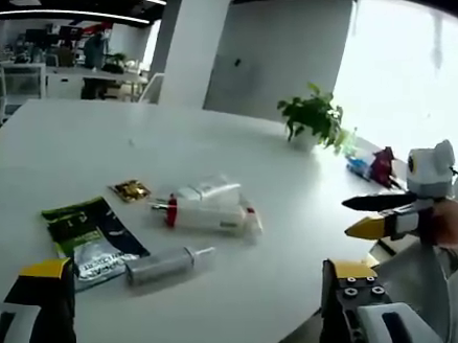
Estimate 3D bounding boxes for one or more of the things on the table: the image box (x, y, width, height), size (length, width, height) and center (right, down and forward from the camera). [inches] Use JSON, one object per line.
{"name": "gray cylindrical tube", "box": [125, 247, 89, 38], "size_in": [5.0, 1.1, 1.1], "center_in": [-2.6, 4.8, 10.3]}

